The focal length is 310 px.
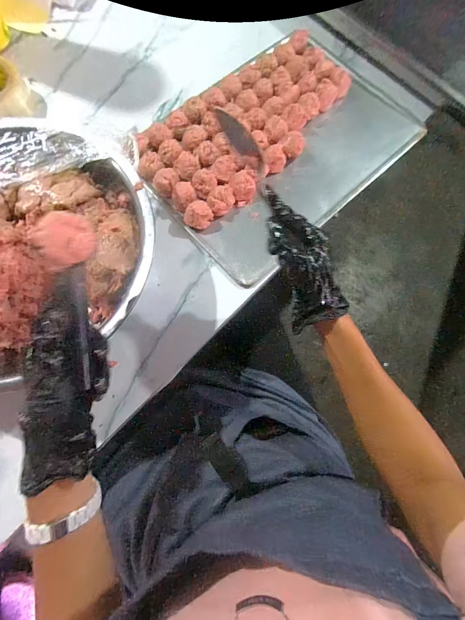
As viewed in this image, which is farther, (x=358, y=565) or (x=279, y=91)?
(x=279, y=91)

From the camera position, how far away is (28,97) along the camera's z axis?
1.777ft

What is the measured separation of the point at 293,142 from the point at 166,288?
0.317 metres

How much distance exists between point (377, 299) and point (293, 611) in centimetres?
119.8

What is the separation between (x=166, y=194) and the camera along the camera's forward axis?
0.501 meters

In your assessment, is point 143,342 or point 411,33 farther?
point 411,33

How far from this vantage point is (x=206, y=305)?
471mm

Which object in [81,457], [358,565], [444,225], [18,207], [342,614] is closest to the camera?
[342,614]

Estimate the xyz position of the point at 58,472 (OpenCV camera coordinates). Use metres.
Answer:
(-0.137, 0.128, 0.245)

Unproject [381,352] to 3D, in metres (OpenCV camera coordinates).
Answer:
(0.589, 0.167, 1.231)

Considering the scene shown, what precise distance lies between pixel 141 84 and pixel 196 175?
9.43 inches

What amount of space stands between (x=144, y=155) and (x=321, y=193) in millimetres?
300

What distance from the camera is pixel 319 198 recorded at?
52.7cm

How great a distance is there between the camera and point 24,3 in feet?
1.826

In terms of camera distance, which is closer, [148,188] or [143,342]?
[143,342]

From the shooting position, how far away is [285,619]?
186 millimetres

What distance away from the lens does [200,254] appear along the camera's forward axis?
49.1cm

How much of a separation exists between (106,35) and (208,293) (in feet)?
1.820

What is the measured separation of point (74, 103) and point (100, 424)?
1.797ft

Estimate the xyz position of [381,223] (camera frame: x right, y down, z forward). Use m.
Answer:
(0.584, -0.339, 1.217)

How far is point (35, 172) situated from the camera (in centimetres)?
39.7

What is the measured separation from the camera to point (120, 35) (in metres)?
0.596

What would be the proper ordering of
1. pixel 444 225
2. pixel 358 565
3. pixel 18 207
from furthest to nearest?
1. pixel 444 225
2. pixel 18 207
3. pixel 358 565
